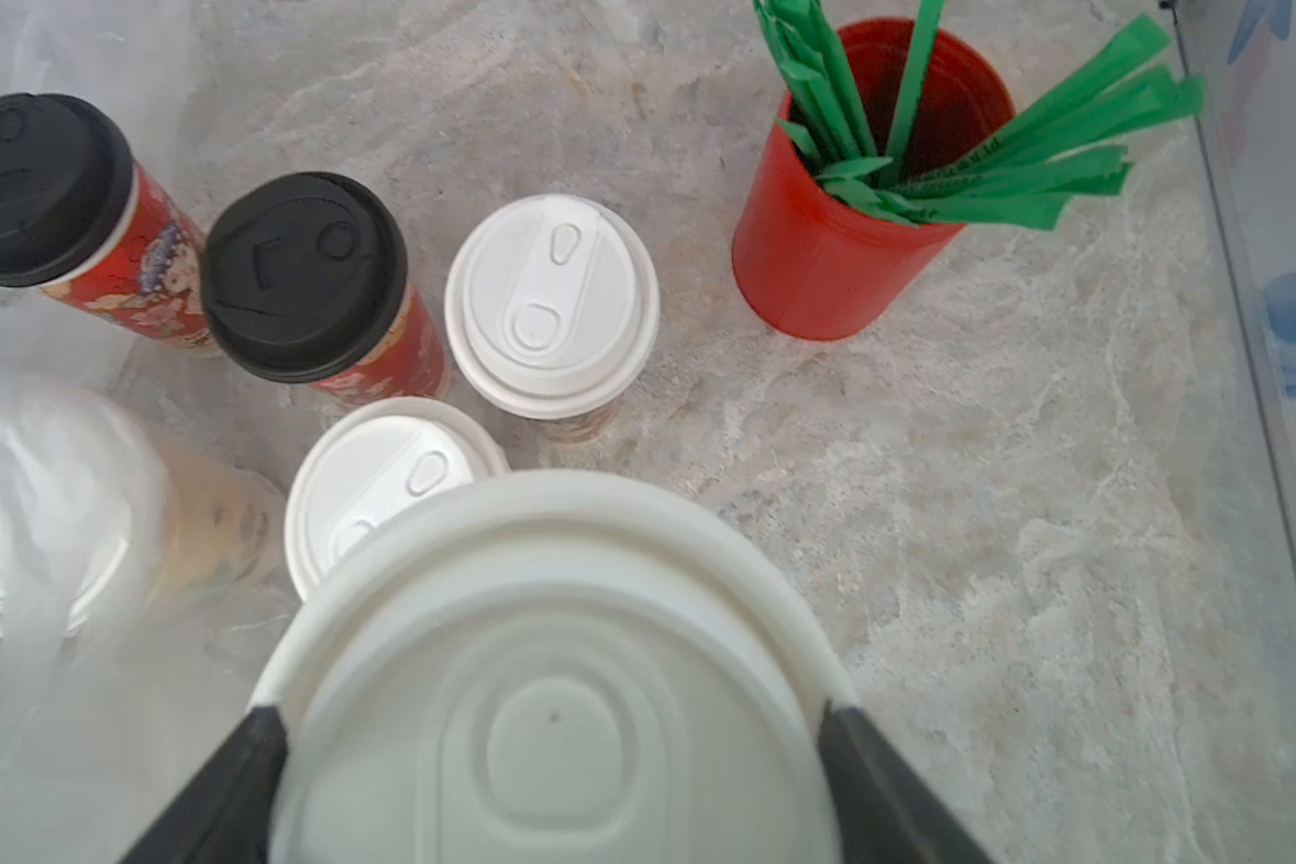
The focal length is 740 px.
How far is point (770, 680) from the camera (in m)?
0.089
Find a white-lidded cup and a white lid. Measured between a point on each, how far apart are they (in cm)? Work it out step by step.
White-lidded cup: pixel (65, 495), depth ≈ 28.7 cm
White lid: pixel (549, 297), depth ≈ 30.1 cm
Gap in the image plane ≈ 20.0 cm
Depth gap = 30.1 - 28.7 = 1.4 cm
Straight-line distance = √(gap in the image plane² + depth gap²) = √(20.0² + 1.4²) = 20.0 cm
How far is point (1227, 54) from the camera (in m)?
0.533
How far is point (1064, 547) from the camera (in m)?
0.427
